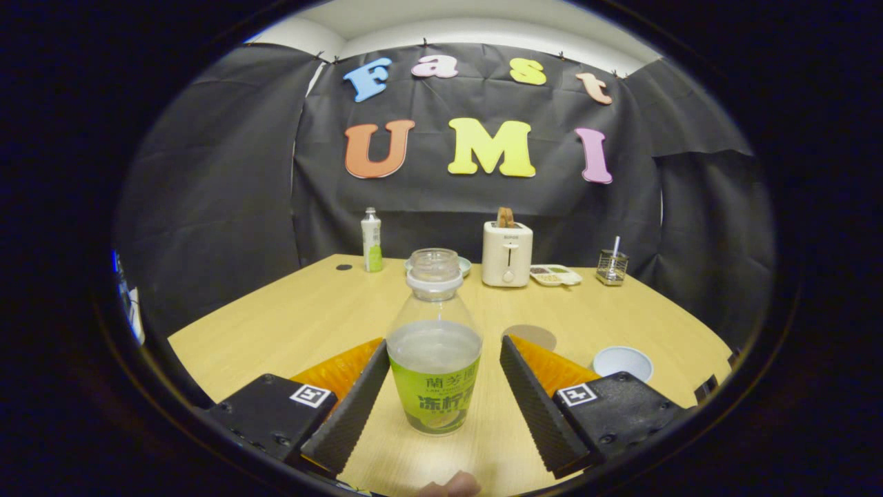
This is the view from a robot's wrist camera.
Where along the depth axis is the white toaster, counting from the camera?
Answer: 513 mm
The white toaster: how wide?
Answer: 123 mm
How do the small food tray and the bottle at column 433, row 340 compare, which is closer to the camera?
Answer: The bottle
